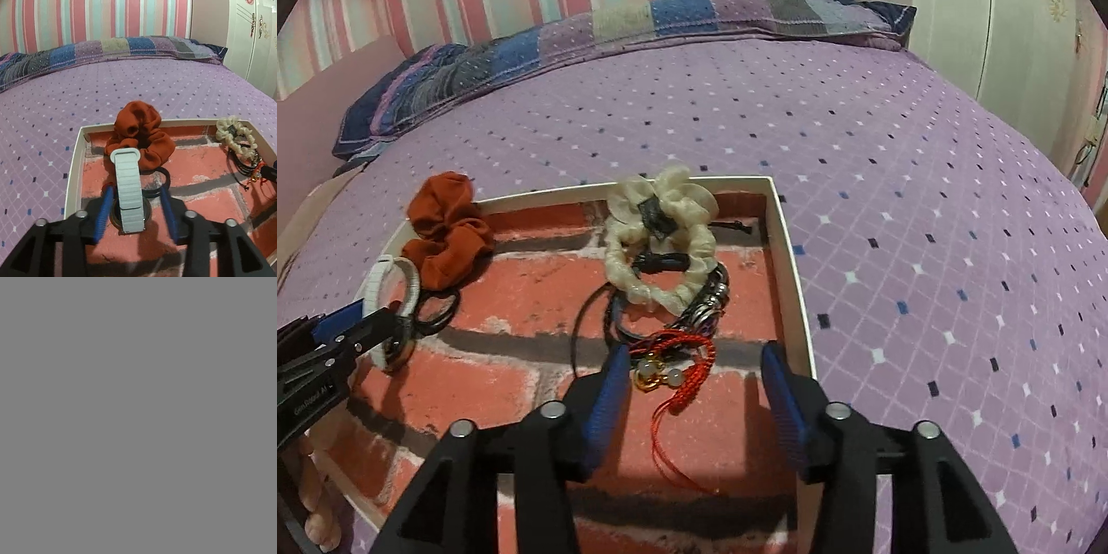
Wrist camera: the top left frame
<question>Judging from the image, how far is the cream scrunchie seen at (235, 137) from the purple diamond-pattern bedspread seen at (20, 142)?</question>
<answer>roughly 417 mm</answer>
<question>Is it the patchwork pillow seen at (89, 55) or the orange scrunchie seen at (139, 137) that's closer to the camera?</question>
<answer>The orange scrunchie, it seems.</answer>
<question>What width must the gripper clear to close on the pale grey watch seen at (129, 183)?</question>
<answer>Around 21 mm across.</answer>
